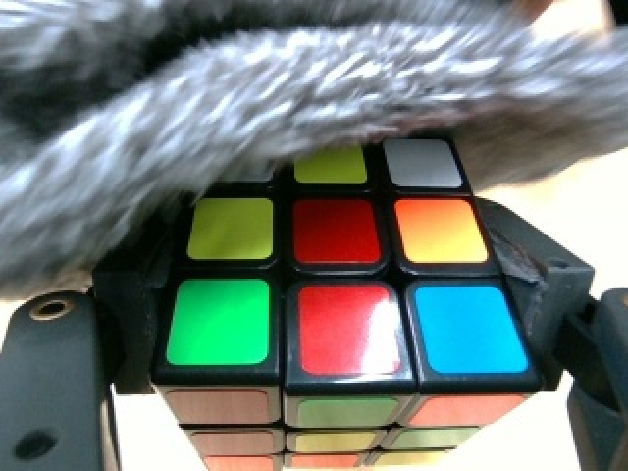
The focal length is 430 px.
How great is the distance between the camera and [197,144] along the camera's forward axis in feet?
0.252

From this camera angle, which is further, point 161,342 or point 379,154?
point 379,154

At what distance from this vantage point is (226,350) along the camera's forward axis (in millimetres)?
66

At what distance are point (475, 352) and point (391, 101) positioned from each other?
0.051 m

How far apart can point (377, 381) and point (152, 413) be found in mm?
161

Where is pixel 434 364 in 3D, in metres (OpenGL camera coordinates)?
(0.019, -0.020, -0.067)

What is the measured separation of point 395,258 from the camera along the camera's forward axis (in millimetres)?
77

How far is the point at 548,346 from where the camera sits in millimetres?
77

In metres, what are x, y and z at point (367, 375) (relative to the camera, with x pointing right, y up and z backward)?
(0.008, -0.021, -0.066)

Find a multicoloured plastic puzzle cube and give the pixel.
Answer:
(340, 303)

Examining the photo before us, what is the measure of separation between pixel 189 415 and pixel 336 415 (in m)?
0.025

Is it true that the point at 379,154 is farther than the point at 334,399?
Yes

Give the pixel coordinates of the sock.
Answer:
(175, 108)

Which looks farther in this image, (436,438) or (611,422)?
(436,438)

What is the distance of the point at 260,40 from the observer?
0.266ft

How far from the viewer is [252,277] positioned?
0.074 metres

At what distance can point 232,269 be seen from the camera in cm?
7.5

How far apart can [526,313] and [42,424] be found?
7.4 centimetres

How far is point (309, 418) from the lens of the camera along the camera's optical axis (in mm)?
72
